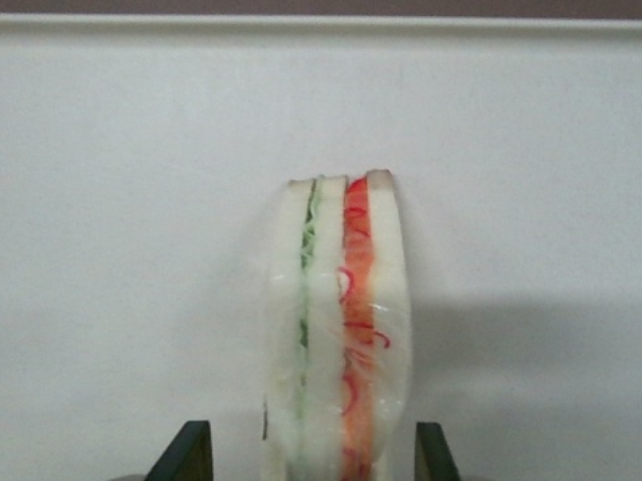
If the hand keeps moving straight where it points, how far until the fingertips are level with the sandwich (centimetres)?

1.3 centimetres

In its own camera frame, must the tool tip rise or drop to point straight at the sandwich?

up

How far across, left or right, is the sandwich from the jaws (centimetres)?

0.5 centimetres to the right

